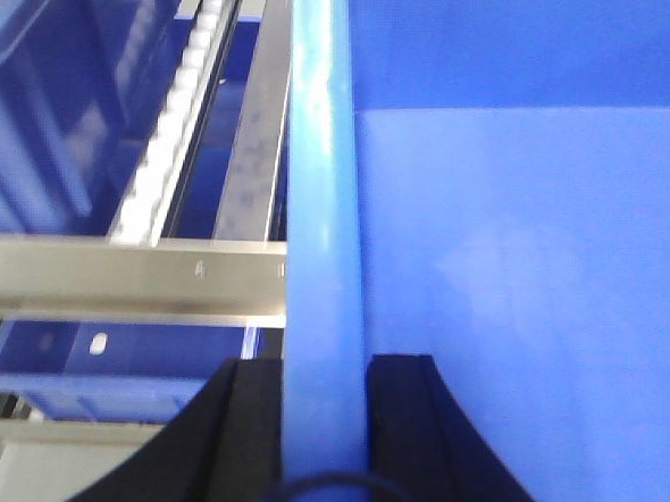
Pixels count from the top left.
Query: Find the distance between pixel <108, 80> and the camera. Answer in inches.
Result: 18.2 in
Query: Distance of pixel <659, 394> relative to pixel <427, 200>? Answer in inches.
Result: 5.5 in
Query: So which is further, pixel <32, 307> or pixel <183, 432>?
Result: pixel <32, 307>
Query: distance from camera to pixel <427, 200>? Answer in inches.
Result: 11.6 in
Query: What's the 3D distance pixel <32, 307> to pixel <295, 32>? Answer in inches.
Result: 15.1 in
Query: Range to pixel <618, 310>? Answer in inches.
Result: 11.2 in
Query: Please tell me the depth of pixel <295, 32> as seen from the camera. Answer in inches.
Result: 5.9 in
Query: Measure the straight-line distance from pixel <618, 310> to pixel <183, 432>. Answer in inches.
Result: 10.1 in
